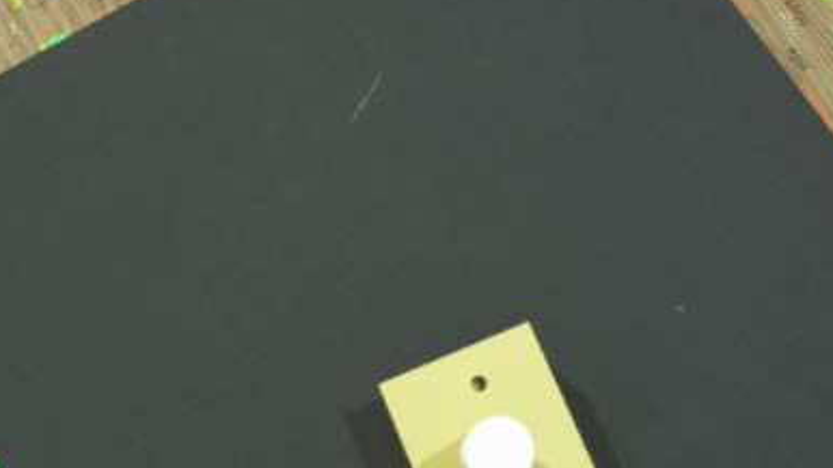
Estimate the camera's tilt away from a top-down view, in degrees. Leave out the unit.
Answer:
16
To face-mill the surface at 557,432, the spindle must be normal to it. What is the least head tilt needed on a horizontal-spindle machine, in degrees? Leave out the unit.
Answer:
90
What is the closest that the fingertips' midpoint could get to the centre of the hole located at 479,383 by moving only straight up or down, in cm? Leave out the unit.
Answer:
4.9
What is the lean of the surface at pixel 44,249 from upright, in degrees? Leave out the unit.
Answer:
90
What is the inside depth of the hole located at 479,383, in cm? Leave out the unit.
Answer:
0.9
